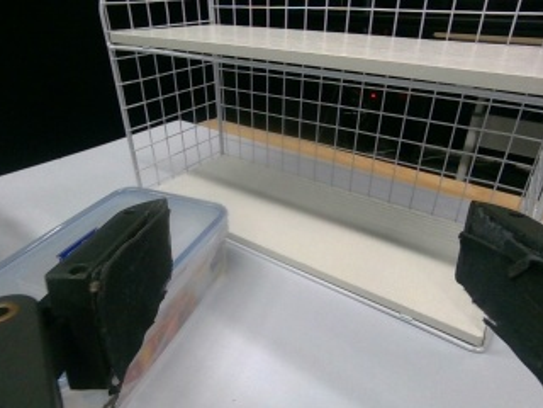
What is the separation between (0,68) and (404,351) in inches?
31.61

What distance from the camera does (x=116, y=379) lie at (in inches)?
2.84

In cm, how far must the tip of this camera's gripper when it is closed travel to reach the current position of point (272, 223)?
29.6

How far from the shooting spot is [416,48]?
0.289 m

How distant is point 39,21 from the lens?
0.701 metres

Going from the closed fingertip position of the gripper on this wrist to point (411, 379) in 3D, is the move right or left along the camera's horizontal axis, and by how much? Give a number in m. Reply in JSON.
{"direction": "right", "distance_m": 0.089}

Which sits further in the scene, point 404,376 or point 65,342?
point 404,376

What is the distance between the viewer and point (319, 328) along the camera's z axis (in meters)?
0.298

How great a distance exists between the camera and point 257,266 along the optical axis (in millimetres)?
365

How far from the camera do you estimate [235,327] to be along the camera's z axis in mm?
300

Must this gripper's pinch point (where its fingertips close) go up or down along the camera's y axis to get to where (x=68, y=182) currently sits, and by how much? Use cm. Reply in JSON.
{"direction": "up", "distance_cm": 3.8}

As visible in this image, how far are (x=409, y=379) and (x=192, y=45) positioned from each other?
0.318 meters

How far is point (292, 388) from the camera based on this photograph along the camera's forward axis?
0.253m

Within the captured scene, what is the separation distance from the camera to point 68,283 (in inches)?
2.54

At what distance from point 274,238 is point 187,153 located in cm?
28.6

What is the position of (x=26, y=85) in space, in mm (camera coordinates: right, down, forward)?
(-470, -226, 708)

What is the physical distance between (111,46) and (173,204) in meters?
0.178

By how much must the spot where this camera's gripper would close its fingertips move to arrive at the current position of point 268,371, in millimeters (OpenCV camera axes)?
(-12, 112, 153)

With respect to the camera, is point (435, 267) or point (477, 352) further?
point (435, 267)

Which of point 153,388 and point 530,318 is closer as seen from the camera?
point 530,318

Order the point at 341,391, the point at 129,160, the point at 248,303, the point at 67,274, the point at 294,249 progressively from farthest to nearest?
the point at 129,160 → the point at 294,249 → the point at 248,303 → the point at 341,391 → the point at 67,274

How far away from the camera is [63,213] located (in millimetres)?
447

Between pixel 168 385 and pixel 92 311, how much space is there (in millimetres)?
221

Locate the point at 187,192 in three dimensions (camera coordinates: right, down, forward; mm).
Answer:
(-106, -14, 470)

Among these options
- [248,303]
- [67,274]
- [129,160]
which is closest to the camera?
[67,274]

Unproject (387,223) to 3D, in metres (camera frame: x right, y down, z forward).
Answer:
(0.128, 0.021, 0.404)

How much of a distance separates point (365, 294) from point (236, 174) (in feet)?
0.860
